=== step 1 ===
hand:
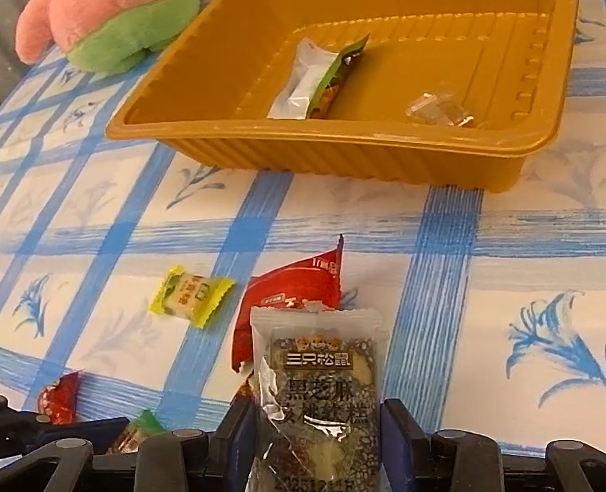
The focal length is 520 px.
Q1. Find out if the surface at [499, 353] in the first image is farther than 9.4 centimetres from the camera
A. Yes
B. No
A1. A

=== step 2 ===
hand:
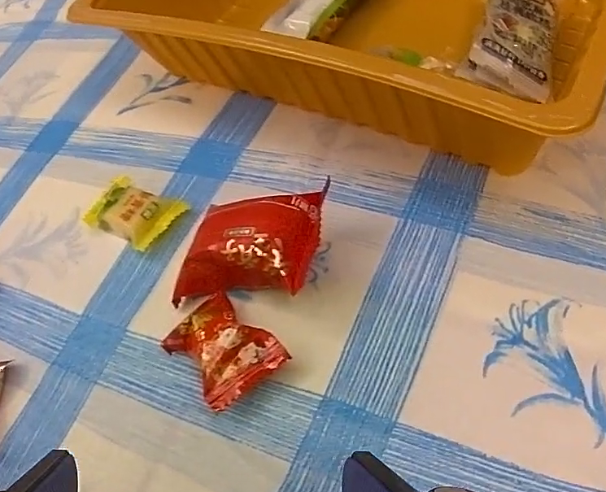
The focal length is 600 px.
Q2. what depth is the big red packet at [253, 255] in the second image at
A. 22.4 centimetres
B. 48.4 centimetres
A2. A

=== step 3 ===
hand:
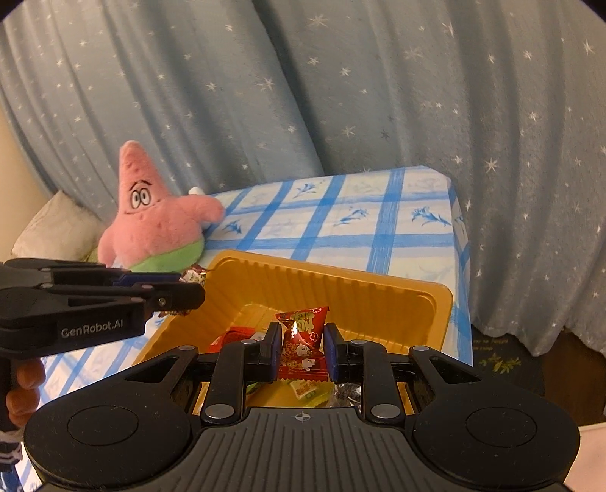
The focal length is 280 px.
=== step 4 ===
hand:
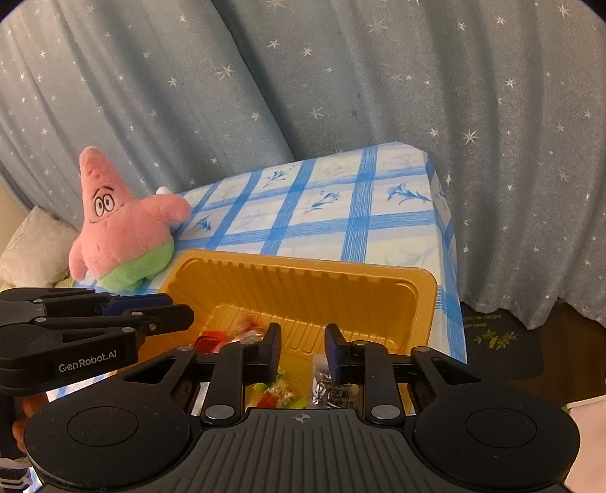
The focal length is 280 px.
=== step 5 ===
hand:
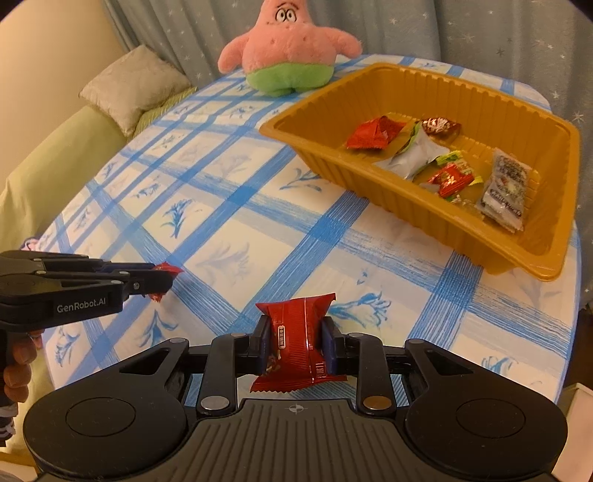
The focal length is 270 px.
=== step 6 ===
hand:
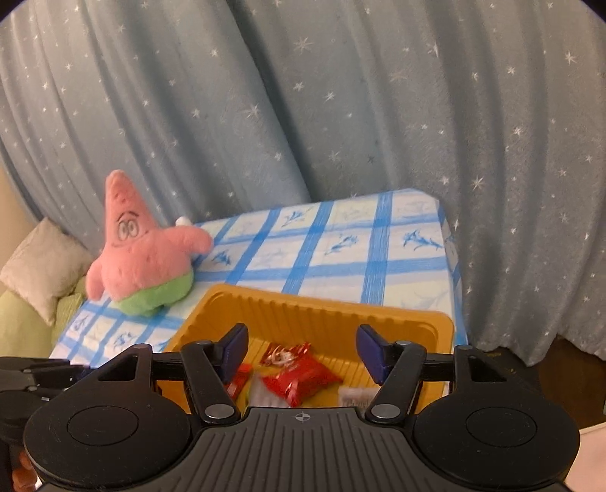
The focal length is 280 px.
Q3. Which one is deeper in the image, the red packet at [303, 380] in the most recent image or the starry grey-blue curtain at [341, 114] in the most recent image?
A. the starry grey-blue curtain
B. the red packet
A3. A

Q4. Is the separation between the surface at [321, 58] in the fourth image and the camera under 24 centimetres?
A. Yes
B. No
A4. B

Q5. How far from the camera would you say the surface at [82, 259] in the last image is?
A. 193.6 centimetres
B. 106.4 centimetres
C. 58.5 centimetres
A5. B

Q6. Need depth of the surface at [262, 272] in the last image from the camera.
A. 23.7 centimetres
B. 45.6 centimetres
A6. B

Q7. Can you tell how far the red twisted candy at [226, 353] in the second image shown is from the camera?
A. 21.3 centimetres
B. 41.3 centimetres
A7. A

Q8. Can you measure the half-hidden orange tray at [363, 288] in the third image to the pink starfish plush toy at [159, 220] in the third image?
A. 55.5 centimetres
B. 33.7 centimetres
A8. B

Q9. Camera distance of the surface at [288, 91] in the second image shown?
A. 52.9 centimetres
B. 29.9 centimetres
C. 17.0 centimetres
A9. B

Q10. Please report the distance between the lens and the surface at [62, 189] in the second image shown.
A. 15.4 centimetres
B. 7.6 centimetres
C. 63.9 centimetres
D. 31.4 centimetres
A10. D

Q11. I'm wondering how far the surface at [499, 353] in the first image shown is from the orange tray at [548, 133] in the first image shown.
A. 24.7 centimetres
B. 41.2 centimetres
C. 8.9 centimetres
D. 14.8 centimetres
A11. C

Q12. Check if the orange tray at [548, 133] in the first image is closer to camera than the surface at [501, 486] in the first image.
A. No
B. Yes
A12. A

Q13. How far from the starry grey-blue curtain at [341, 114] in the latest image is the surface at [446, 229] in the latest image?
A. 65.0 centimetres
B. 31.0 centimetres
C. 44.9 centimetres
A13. B

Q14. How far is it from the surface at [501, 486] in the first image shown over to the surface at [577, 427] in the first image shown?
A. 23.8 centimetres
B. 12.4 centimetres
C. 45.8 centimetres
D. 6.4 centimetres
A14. B

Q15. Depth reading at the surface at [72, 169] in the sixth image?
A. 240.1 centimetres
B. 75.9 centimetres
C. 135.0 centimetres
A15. B

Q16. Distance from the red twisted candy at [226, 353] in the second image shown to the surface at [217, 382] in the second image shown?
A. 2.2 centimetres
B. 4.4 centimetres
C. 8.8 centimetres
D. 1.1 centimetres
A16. D

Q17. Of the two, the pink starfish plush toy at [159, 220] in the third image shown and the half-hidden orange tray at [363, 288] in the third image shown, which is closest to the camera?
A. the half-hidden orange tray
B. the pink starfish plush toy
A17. A

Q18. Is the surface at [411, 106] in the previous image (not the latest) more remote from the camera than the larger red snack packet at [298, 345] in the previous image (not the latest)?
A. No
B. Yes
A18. B

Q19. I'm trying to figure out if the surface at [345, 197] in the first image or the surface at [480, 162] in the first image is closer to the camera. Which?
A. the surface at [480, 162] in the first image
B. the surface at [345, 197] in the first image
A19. A

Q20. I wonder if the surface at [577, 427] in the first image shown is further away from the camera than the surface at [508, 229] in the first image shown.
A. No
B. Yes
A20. A

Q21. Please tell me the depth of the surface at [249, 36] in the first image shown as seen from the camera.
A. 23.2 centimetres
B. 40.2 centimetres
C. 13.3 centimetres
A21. B

